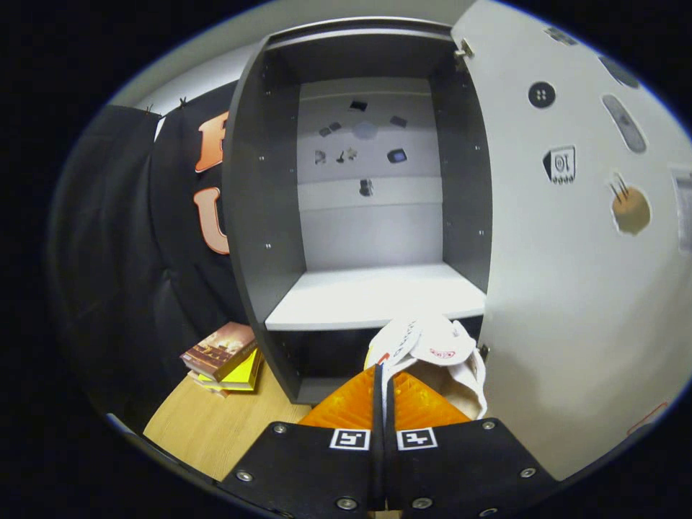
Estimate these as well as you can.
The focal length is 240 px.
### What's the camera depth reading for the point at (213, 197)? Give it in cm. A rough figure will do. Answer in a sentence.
The point at (213, 197) appears at a camera distance of 70 cm.

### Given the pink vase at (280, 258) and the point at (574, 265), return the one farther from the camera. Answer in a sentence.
I don't see the pink vase anywhere in the frame.

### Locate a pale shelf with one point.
(371, 295)

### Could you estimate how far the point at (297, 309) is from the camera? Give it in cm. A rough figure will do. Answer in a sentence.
The scene depth at the point at (297, 309) is 33 cm.

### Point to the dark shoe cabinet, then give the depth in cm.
(264, 202), 34 cm

